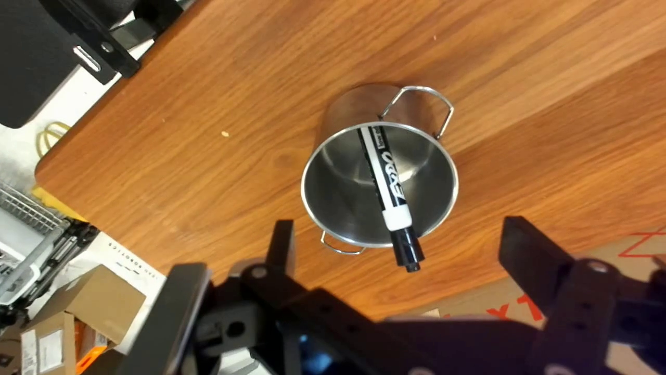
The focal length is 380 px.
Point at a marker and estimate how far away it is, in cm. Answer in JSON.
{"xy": [380, 159], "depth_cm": 24.8}
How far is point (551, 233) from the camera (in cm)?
32.5
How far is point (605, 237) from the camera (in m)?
0.321
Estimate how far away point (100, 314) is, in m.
1.386
